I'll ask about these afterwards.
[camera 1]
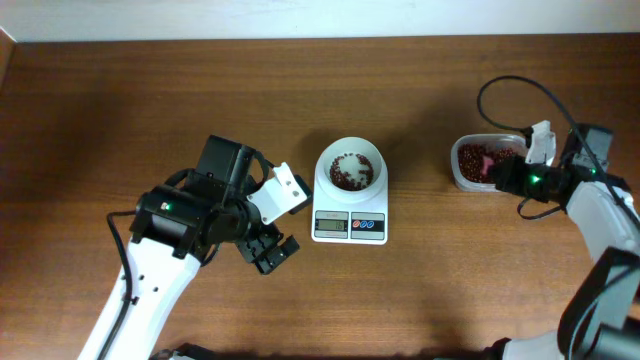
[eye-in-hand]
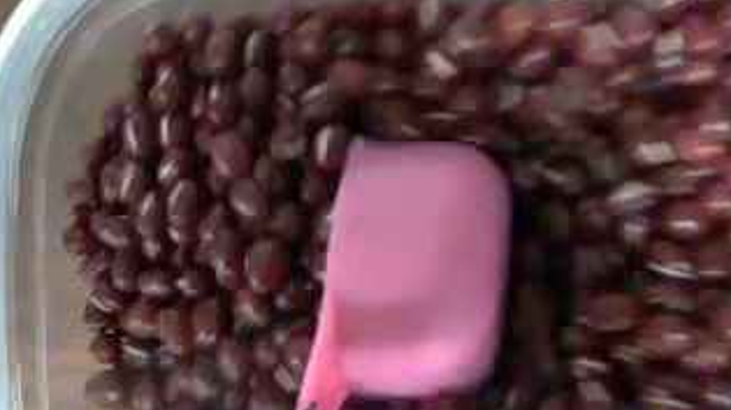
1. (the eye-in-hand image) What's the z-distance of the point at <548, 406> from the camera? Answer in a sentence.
The estimated depth of the point at <548, 406> from the camera is 112mm.
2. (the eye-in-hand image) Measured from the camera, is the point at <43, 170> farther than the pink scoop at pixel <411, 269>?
yes
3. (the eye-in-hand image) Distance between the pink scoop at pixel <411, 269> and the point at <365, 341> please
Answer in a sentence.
Measured in 3D, the distance from the pink scoop at pixel <411, 269> to the point at <365, 341> is 12mm.
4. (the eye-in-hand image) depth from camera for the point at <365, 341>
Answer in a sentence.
The point at <365, 341> sits 105mm from the camera.
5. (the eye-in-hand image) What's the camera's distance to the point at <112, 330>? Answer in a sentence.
From the look of it, the point at <112, 330> is 134mm from the camera.
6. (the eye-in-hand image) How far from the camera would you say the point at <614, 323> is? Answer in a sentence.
The point at <614, 323> has a depth from the camera of 110mm.
